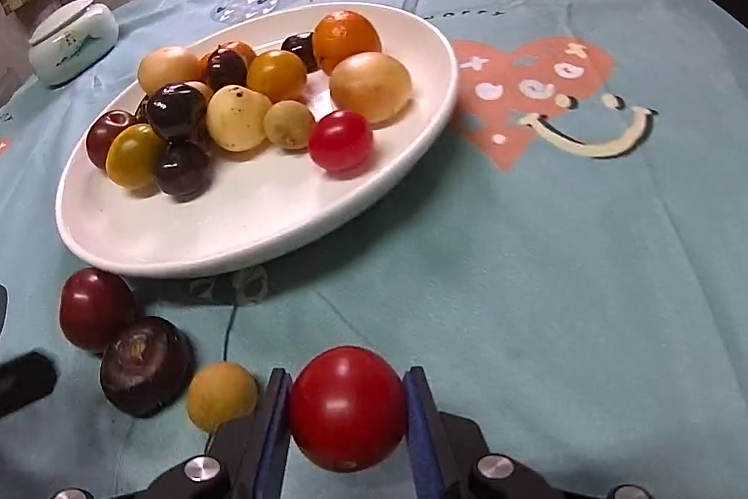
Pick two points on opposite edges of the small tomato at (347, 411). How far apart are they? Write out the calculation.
Real size ≈ 3.1 cm
Edge pixels: (337, 346), (357, 471)
Size in the image = √((357 − 337)² + (471 − 346)²) = 127 px
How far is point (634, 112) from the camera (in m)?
0.212
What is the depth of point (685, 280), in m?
0.151
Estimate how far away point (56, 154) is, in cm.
35.4
